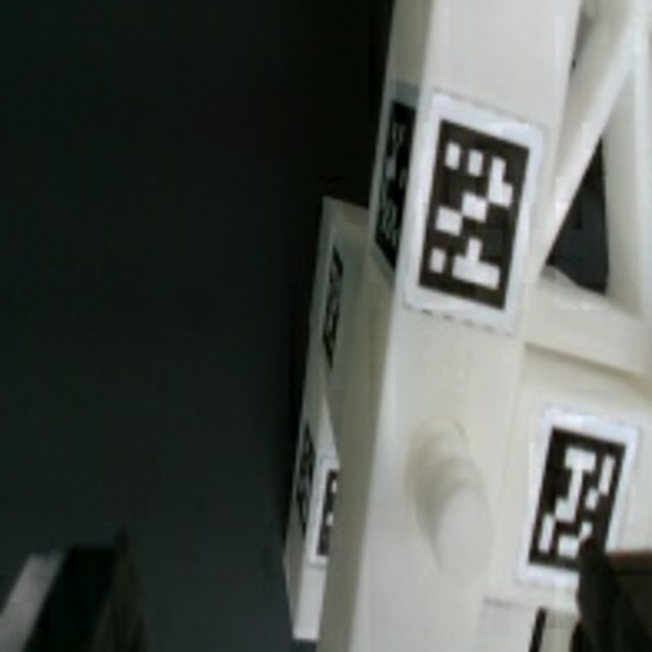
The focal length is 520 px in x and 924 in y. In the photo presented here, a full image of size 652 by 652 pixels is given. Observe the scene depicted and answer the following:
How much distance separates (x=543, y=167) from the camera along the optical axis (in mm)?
107

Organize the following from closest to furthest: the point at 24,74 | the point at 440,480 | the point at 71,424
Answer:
the point at 440,480
the point at 24,74
the point at 71,424

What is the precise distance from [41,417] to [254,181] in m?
0.097

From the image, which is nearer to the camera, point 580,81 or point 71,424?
point 580,81

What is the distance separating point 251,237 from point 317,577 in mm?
76

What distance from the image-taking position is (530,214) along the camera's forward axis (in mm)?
108

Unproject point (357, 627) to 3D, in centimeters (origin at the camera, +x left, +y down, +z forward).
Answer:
(-0.7, 3.7, 11.7)

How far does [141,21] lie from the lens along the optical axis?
18.5 cm

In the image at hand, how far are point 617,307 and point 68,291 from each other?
7.11 inches

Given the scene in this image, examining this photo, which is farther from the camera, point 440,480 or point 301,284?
point 301,284

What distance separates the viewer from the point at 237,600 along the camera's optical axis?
9.04 inches

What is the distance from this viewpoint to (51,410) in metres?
0.203

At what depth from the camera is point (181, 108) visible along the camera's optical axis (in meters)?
0.192

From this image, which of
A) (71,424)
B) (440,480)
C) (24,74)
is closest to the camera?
(440,480)

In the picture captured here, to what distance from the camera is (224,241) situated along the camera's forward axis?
0.202 m

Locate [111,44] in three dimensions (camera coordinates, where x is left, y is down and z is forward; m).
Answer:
(0.076, -0.056, 0.185)

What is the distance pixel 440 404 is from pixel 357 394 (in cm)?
2.4

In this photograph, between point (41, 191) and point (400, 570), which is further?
point (41, 191)

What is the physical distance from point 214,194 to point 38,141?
62 mm

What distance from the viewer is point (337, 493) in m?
0.140

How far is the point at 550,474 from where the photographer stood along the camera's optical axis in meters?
0.119

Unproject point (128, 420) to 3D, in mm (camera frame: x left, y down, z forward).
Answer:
(79, 21, 209)

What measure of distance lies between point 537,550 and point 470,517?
0.032 meters
